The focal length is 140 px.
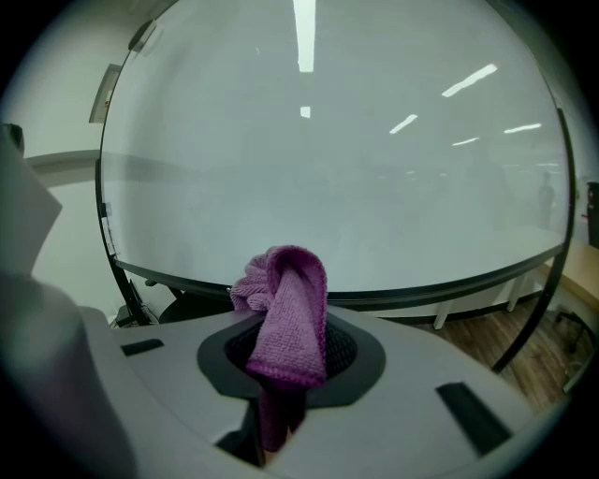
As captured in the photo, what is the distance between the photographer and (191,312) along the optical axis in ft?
1.784
